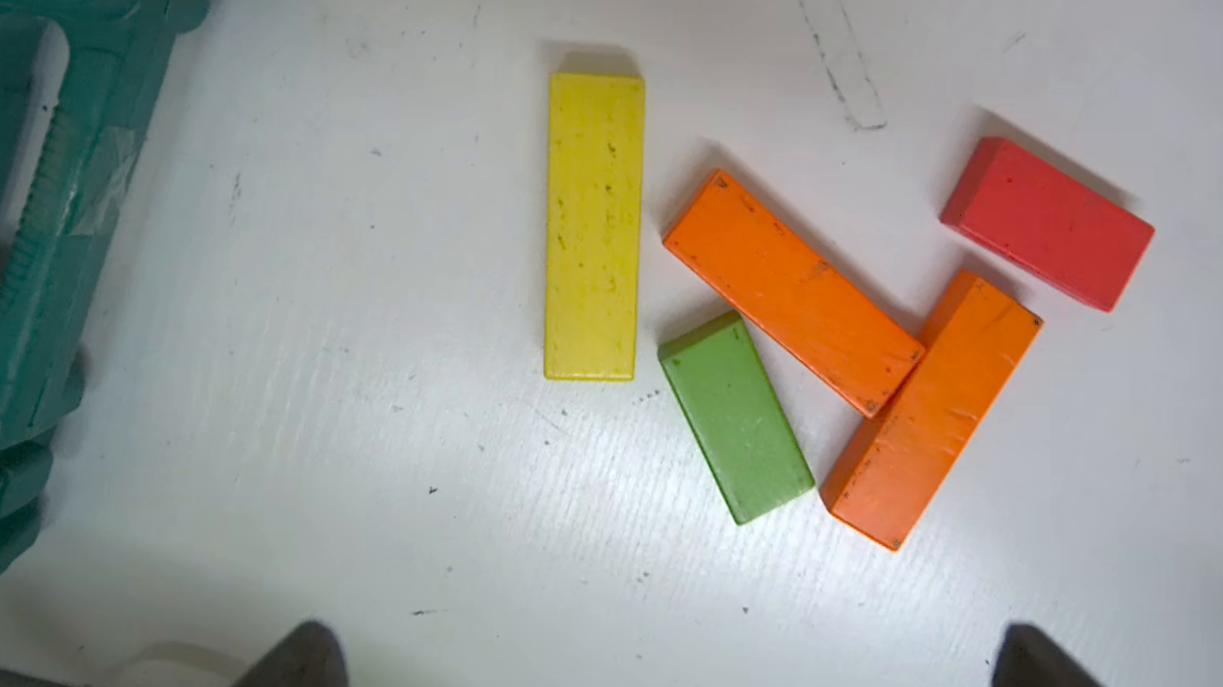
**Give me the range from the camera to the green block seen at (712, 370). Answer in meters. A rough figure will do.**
0.23 m

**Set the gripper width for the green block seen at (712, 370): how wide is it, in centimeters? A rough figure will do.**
3 cm

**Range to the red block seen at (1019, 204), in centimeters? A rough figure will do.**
23 cm

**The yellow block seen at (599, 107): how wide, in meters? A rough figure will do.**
0.03 m

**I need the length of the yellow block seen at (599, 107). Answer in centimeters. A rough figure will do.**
9 cm

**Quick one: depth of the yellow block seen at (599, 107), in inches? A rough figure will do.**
8 in

